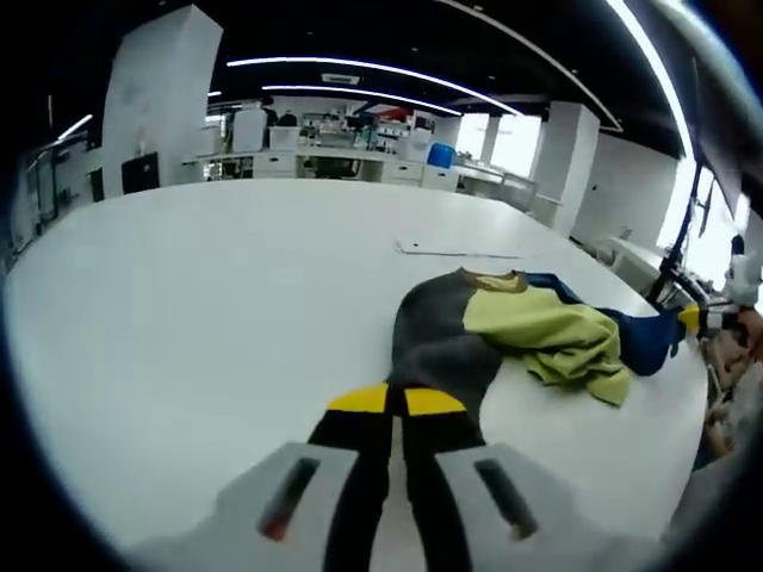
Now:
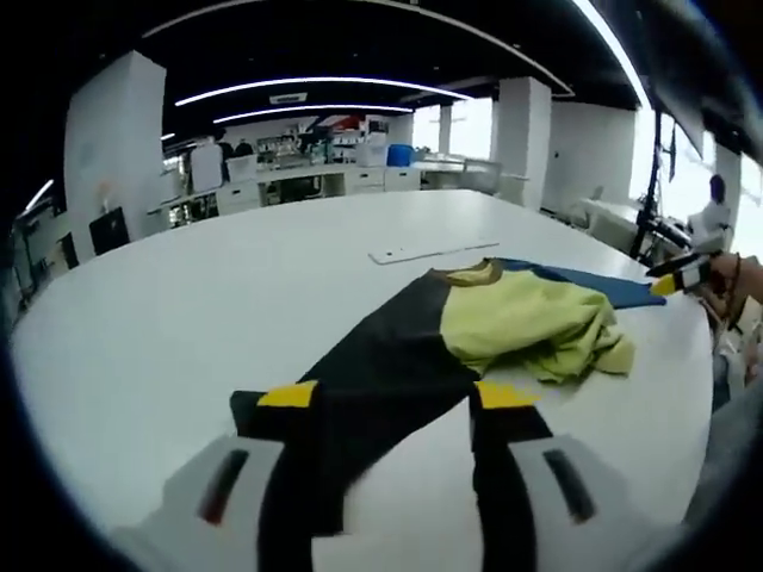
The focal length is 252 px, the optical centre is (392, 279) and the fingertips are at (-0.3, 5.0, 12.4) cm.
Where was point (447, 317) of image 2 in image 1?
[466, 314]
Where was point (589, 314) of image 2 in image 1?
[597, 334]
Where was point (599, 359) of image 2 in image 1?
[594, 380]
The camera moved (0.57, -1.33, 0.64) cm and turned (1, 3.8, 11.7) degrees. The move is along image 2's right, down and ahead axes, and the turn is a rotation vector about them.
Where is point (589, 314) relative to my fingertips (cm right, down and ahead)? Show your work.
In image 1: (597, 334)
Lens distortion: too large to triangulate
Estimated depth ≈ 19.4 cm
Right of the camera ≈ 19.8 cm
Down from the camera ≈ 3.5 cm
Offset = (right, down, depth) − fingertips = (19.8, 3.5, 19.4) − (-0.3, 5.0, 12.4) = (20.1, -1.5, 7.0) cm
Between the fingers? no
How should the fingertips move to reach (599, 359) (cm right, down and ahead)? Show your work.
In image 1: (594, 380)
Lens distortion: too large to triangulate
Estimated depth ≈ 20.2 cm
Right of the camera ≈ 23.4 cm
Down from the camera ≈ 9.1 cm
Offset = (right, down, depth) − fingertips = (23.4, 9.1, 20.2) − (-0.3, 5.0, 12.4) = (23.7, 4.1, 7.8) cm
Between the fingers? no
